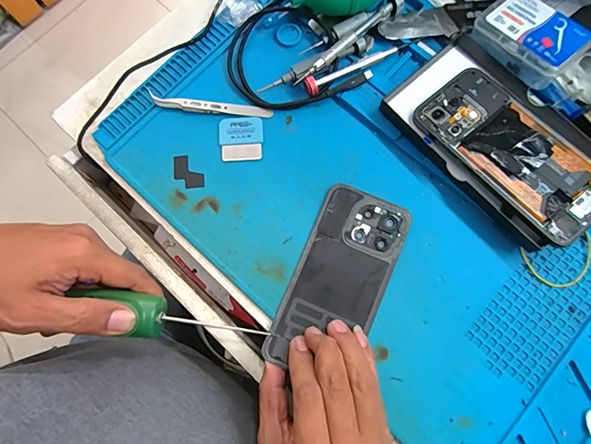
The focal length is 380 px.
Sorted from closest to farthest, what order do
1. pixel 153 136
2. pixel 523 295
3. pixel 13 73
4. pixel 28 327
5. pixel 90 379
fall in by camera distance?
pixel 28 327
pixel 90 379
pixel 523 295
pixel 153 136
pixel 13 73

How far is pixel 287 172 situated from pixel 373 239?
0.10 m

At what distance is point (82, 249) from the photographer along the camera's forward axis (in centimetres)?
27.3

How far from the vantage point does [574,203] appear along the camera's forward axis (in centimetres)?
29.1

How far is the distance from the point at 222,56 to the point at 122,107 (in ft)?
0.35

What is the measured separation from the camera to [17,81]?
132.5cm

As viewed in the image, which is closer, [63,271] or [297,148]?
[63,271]

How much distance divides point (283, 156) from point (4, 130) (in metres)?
1.29

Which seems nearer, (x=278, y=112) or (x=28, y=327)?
(x=28, y=327)

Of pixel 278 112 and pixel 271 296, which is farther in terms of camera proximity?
pixel 278 112

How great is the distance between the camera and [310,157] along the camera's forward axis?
0.34 metres

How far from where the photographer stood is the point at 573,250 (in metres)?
0.32

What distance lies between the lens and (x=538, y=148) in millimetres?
298

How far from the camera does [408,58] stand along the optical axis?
35.8 centimetres

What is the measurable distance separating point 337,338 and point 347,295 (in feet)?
0.13

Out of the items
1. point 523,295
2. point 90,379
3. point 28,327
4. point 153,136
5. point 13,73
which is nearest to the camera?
point 28,327

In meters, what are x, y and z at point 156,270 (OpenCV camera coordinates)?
(-0.127, 0.044, 0.346)

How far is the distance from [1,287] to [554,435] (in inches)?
15.93

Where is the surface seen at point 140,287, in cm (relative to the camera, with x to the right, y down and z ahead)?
(-12.5, 5.3, 30.6)

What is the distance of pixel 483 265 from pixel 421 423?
136 mm

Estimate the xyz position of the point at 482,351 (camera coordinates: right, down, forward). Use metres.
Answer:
(0.150, 0.104, 0.300)

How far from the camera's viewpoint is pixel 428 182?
0.33 meters

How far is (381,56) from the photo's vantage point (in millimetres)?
348
